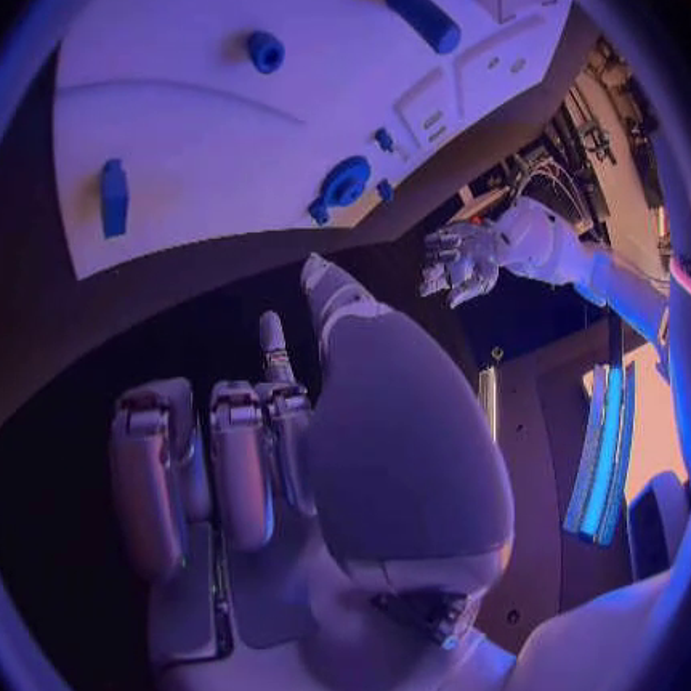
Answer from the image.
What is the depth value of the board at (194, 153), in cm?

Roughly 9.0 centimeters.

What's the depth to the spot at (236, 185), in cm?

Close to 13.7 centimeters.

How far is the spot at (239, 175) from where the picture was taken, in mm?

Maybe 131 millimeters.

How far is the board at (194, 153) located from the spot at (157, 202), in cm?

Looks like 3.7 centimeters.

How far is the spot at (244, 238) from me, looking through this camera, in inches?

The camera is 8.7 inches from the spot at (244, 238).

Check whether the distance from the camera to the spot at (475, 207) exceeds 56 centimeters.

Yes.

